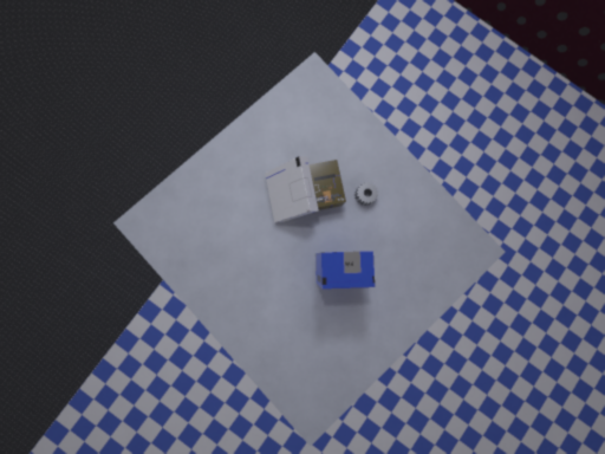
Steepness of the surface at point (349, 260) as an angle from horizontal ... 0 degrees
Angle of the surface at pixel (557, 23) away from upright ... 0 degrees
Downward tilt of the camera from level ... 84 degrees
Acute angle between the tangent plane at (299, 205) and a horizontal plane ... 45 degrees
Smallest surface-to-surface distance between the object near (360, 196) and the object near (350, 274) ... 3 inches
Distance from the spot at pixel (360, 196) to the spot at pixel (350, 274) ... 6 inches
